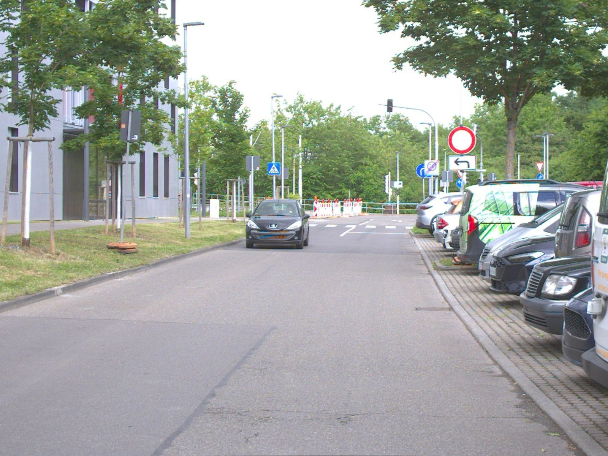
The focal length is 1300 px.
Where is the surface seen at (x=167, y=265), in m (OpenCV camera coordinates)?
(-2.73, 0.74, 26.17)

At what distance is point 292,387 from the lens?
10645 mm

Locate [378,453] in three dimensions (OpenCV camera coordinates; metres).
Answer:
(0.46, 1.39, 8.04)

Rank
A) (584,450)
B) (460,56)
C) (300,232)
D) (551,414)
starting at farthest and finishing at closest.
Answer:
(300,232), (460,56), (551,414), (584,450)

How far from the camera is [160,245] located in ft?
106

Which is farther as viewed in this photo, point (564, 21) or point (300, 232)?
point (300, 232)

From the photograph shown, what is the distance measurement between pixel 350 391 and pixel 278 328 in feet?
15.8

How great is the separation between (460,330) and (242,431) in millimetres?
7376

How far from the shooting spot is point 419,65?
2874 centimetres

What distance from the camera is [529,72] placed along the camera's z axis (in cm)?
2805

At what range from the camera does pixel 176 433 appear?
334 inches

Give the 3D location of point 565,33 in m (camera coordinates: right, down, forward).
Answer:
(5.36, -3.97, 26.65)

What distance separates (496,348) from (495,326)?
2.20 m

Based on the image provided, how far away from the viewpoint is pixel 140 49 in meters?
23.5

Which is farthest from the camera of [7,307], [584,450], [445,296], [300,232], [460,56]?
[300,232]

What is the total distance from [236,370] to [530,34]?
60.8 ft

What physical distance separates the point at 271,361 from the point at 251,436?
3875 millimetres

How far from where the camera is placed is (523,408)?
9.93 m

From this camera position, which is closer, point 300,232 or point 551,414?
point 551,414

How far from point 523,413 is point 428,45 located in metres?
19.4

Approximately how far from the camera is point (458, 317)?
1749 cm

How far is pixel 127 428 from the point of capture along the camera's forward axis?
8560mm
